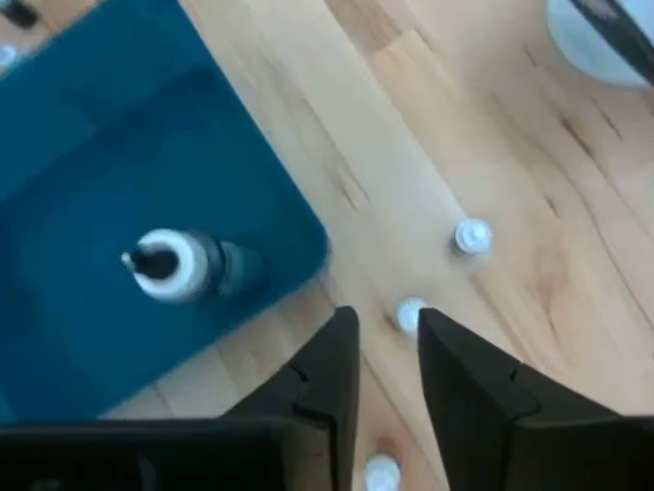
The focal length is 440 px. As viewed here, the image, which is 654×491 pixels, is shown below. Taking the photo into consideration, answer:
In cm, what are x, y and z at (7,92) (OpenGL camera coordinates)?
(-17.3, 8.3, -24.7)

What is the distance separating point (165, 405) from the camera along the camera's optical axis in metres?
0.278

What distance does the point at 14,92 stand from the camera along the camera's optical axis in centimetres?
24.9

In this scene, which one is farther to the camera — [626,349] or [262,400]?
[626,349]

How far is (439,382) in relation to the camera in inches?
3.42

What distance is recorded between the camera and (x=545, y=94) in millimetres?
262

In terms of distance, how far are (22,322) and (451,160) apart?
0.297 metres

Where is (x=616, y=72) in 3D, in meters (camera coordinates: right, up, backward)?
(0.170, 0.101, -0.251)

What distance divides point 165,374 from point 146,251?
132 mm

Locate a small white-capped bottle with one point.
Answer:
[409,317]

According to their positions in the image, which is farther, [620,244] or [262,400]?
[620,244]

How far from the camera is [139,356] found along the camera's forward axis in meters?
0.282

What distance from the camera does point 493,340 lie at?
0.251m

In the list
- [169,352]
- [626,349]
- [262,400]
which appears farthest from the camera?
[169,352]

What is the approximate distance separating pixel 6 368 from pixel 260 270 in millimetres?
186

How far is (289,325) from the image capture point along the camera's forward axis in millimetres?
271

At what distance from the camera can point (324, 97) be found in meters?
0.283

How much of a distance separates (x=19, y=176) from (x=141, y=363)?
0.491 ft
